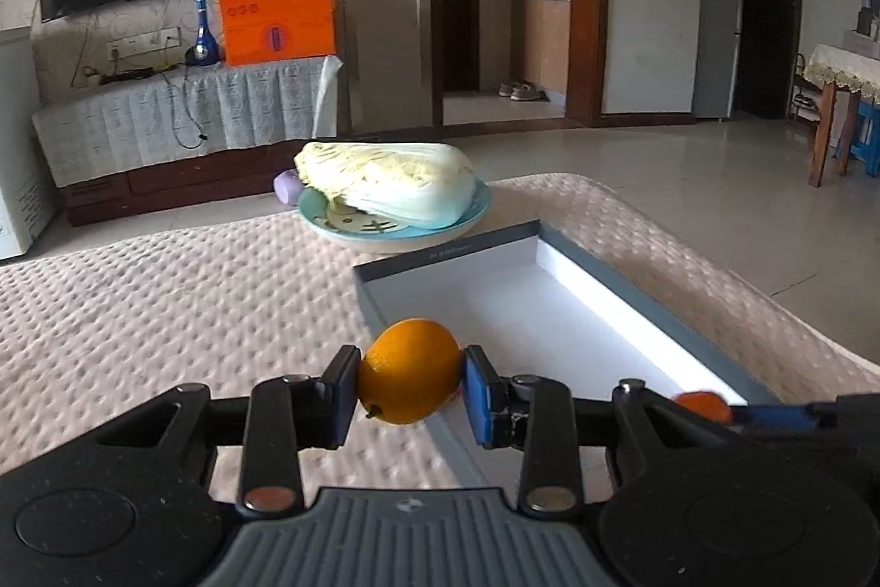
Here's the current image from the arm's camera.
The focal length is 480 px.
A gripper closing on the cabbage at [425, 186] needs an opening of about eight centimetres.
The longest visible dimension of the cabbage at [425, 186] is nineteen centimetres.
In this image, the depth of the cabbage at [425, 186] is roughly forty-five centimetres.
